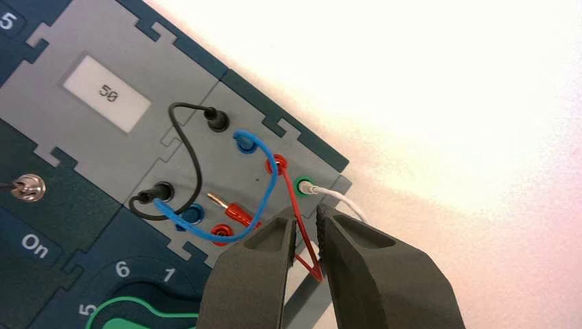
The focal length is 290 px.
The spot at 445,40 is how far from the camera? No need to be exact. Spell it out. thirty centimetres
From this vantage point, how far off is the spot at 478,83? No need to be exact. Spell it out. thirty centimetres
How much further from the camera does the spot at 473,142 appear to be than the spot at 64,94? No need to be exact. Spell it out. twelve centimetres
